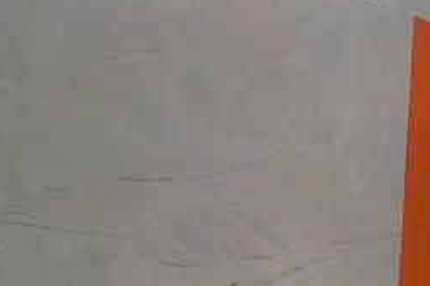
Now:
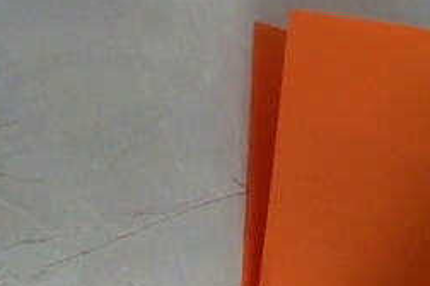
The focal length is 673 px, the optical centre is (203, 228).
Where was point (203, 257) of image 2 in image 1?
[382, 281]
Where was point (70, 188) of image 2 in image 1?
[287, 218]
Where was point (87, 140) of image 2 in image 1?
[298, 183]
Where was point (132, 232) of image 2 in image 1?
[329, 256]
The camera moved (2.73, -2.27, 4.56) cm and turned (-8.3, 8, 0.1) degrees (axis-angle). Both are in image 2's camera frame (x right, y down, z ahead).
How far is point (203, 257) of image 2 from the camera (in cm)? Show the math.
In image 1: (382, 281)
Lens distortion: small
With the camera's turn undone = (382, 281) rotated by (8.3, -8, -0.1) degrees = (284, 183)
Shift in x = 284 - 203 = 81 px
Pixels from centre = 284 - 203 = 81 px
Depth = (focal length * move right - pixels from centre * move ahead) / shift = (673 * 2.73 - 81 * 4.56) / 81 = (1837.29 - 369.36) / 81 = 1467.93 / 81 = 18.1 cm
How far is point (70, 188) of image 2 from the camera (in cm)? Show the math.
In image 1: (287, 218)
Lens distortion: small
With the camera's turn undone = (287, 218) rotated by (8.3, -8, -0.1) degrees = (193, 120)
Shift in x = 193 - 70 = 123 px
Pixels from centre = 193 - 203 = -10 px
Depth = (focal length * move right - pixels from centre * move ahead) / shift = (673 * 2.73 - (-10) * 4.56) / 123 = (1837.29 - (-45.6)) / 123 = 1882.89 / 123 = 15.3 cm
